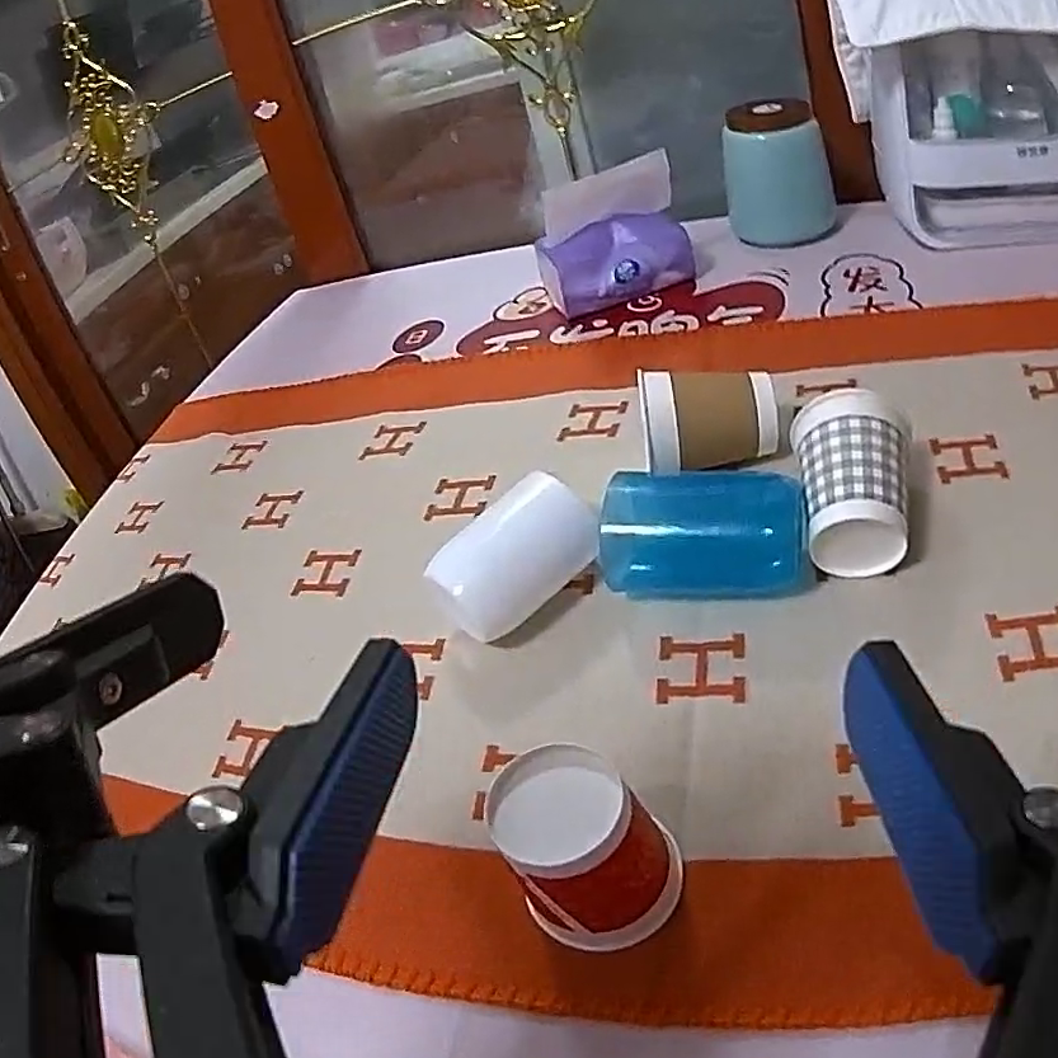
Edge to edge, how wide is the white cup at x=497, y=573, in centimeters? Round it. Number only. 6
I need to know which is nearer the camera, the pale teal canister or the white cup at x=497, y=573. white cup
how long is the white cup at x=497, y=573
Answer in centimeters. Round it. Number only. 10
